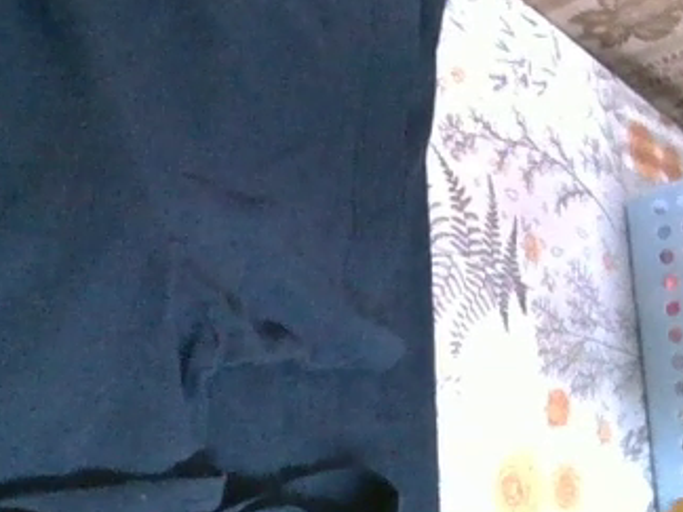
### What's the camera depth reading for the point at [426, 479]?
32.7 cm

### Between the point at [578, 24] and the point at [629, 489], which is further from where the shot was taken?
the point at [578, 24]

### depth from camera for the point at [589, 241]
47.6 cm

